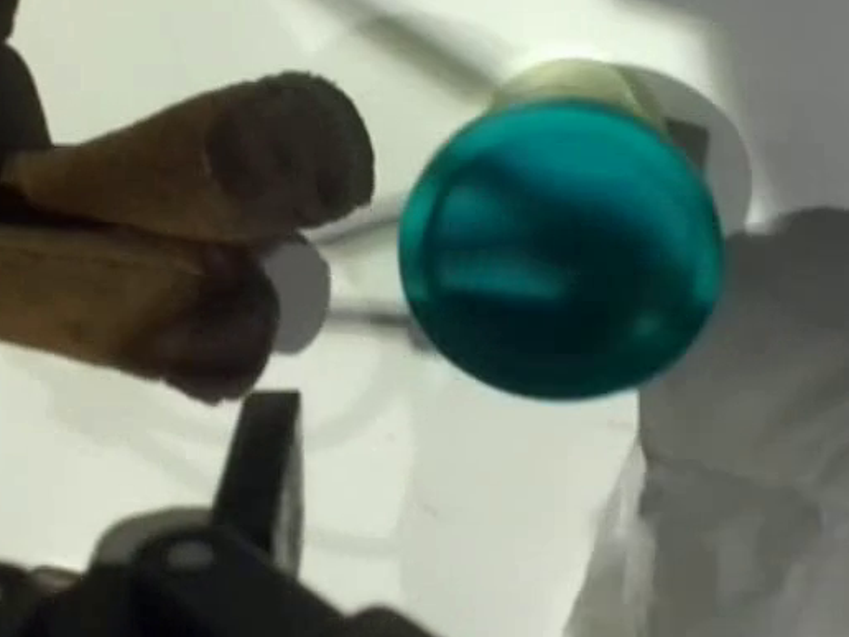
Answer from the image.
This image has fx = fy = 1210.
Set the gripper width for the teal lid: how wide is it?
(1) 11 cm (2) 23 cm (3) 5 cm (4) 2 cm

3

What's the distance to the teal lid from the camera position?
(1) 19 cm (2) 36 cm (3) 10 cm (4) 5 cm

1

